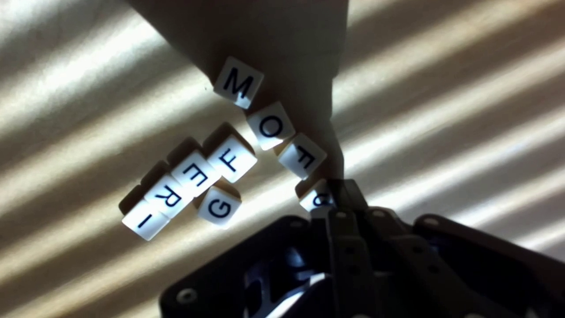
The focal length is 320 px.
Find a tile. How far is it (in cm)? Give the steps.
Position in the image: (269, 123)
Endpoints: (262, 109), (280, 142)
Span in the image = √((280 − 262)² + (142 − 109)²) = 38 px
True span ≈ 1.9 cm
Depth = focal length × true span ÷ span in the image = 320 × 1.9 ÷ 38 = 16.0 cm
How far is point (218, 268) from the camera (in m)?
0.097
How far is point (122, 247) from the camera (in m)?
0.179
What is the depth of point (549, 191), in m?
0.183
